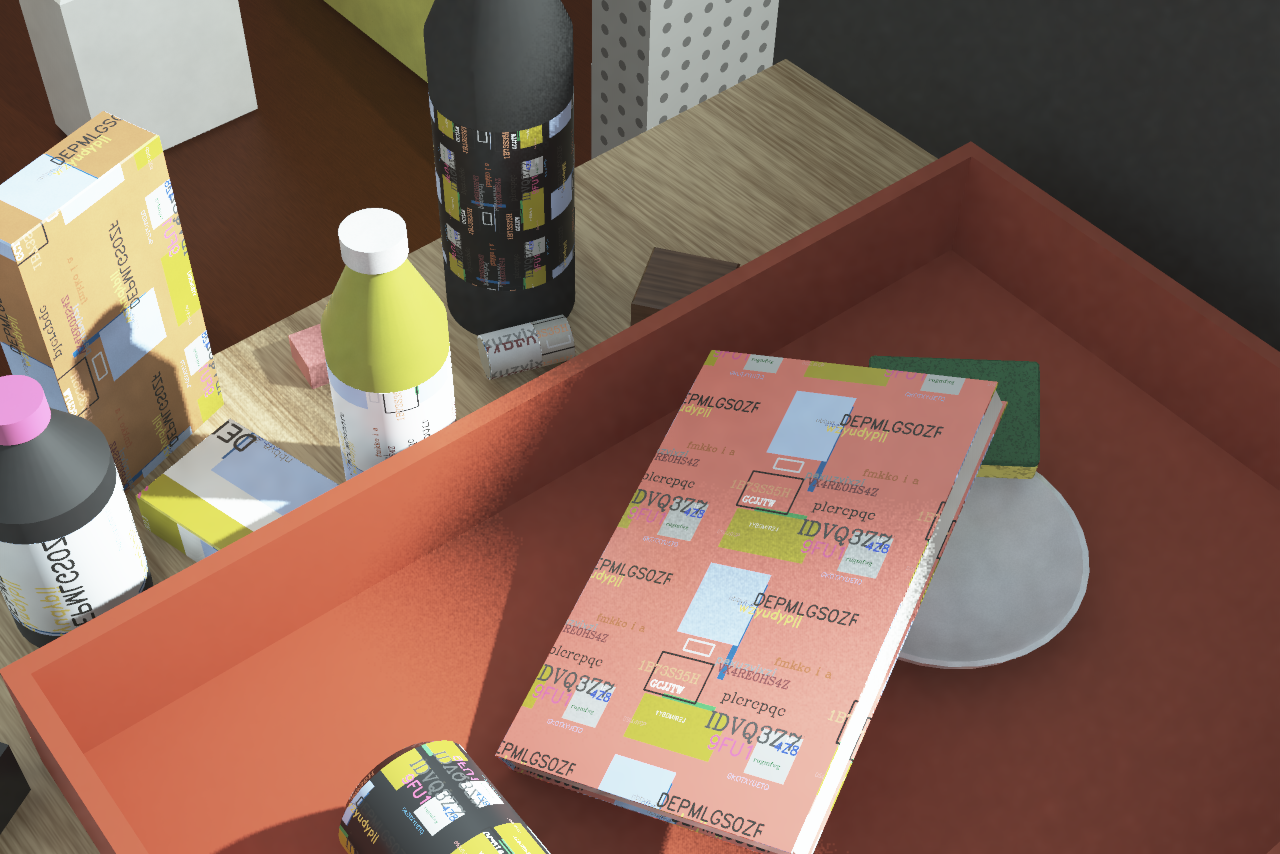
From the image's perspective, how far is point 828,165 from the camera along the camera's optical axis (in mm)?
1059

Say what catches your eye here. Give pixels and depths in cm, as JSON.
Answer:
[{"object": "bottle", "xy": [384, 345], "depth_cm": 74.6}, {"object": "book", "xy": [757, 596], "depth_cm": 72.9}]

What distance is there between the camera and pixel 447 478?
0.81 meters

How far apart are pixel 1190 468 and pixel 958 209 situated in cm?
20.8

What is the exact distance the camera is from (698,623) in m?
0.73

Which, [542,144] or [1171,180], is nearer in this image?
[542,144]

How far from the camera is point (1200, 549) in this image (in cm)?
85.0

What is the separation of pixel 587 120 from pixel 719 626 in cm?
173.6

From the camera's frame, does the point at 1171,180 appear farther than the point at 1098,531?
Yes

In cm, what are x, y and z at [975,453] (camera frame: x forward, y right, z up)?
(73.4, 15.1, -1.2)

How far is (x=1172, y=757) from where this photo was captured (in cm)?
76.6

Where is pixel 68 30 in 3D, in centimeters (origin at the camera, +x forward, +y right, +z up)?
(208.8, -72.9, 50.6)

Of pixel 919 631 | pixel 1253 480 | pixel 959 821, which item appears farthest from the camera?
pixel 1253 480

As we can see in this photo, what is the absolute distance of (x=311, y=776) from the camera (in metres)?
0.75

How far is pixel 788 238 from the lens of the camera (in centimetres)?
101.1

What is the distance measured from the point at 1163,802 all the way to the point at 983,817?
3.33 inches

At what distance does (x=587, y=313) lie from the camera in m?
0.96

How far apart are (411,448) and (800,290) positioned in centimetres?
25.3
